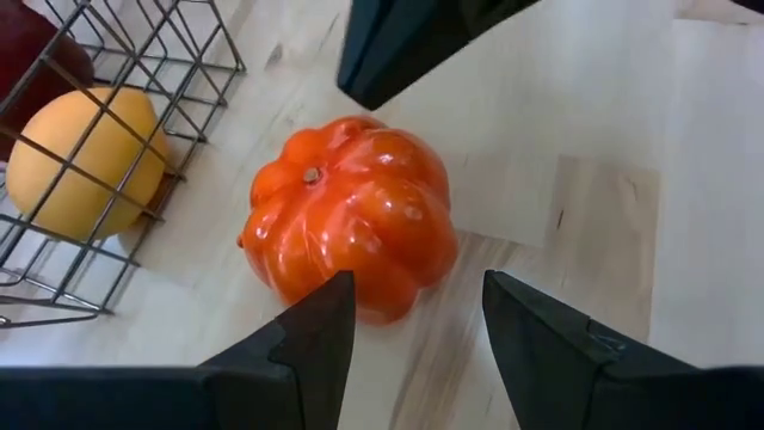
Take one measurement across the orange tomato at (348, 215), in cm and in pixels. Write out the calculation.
True size ~ 7.4 cm
Edges: (251, 194), (455, 238)
Apparent size = sqrt((455 - 251)**2 + (238 - 194)**2) = 209 px
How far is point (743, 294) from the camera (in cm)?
14.8
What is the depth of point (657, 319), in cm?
14.9
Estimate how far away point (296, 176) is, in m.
0.134
